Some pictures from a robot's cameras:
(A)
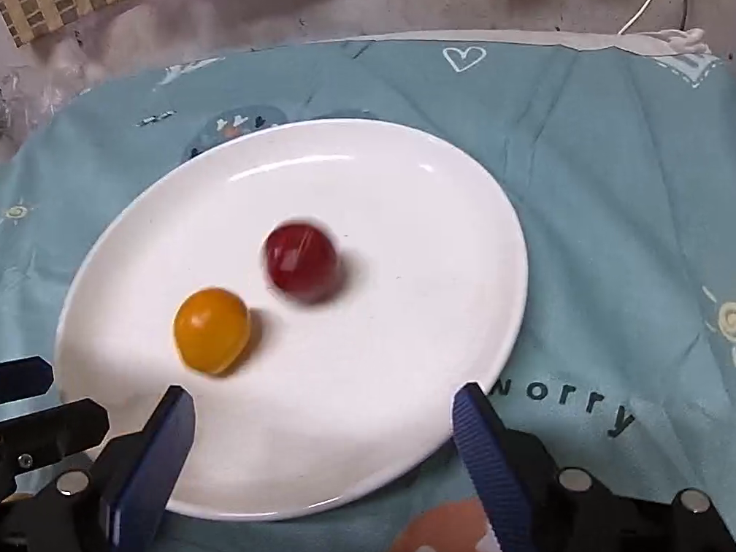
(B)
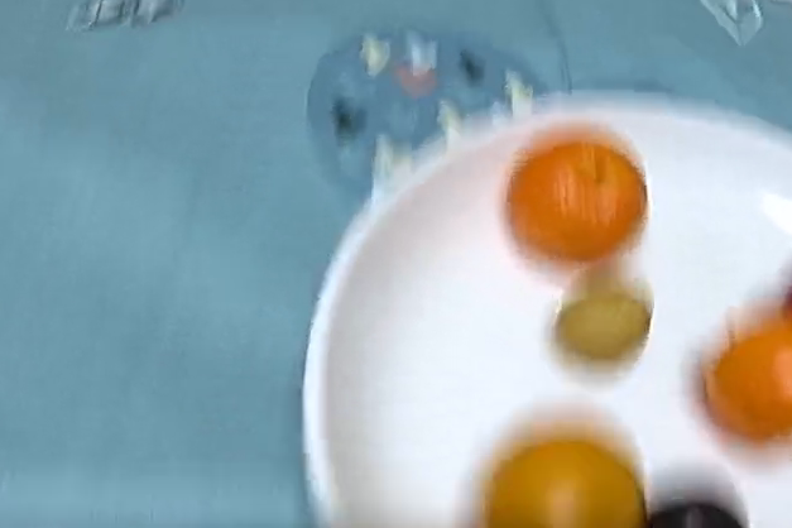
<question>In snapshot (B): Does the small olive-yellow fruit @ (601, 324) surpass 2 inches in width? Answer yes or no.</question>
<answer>no</answer>
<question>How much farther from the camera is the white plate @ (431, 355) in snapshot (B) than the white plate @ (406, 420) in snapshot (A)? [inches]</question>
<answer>1.6 inches</answer>
